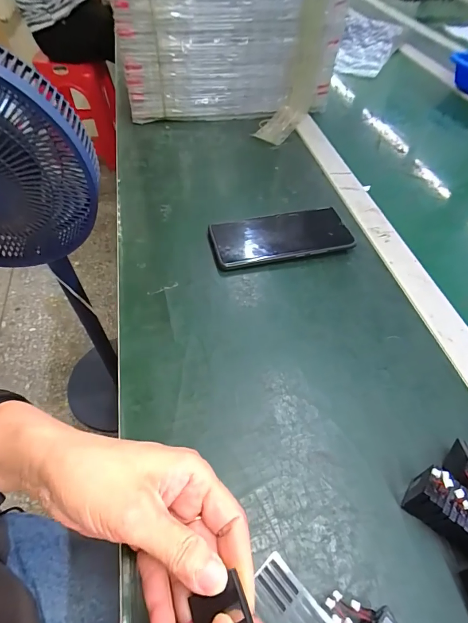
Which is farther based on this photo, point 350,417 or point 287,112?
point 287,112

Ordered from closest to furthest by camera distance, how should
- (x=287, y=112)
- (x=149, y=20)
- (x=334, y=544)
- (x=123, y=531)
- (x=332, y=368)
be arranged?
1. (x=123, y=531)
2. (x=334, y=544)
3. (x=332, y=368)
4. (x=149, y=20)
5. (x=287, y=112)

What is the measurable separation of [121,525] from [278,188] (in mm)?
438

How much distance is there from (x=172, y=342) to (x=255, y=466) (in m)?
0.132

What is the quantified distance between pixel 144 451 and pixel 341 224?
0.340m

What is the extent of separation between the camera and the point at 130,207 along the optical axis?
45.4 centimetres

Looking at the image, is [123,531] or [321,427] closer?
[123,531]

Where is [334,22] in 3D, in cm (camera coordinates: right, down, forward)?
(15.1, -43.4, 52.7)

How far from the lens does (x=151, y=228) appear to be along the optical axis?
16.94 inches

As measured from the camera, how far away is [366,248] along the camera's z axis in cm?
41.4

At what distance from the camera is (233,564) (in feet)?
0.632

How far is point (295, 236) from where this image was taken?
40.8 cm

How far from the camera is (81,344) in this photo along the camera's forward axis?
1137 mm

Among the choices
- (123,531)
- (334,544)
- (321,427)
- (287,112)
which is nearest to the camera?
(123,531)

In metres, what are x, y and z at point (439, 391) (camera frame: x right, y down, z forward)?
(0.179, 0.070, 0.306)

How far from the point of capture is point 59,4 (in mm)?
1209

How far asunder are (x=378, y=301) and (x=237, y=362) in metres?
0.170

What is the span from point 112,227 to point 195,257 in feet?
3.794

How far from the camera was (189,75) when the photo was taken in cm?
54.2

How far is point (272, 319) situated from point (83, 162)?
12.08 inches

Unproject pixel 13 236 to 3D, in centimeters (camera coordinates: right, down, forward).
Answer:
(-32.7, -11.1, 52.2)

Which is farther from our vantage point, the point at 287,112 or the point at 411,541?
the point at 287,112

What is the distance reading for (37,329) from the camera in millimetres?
1158
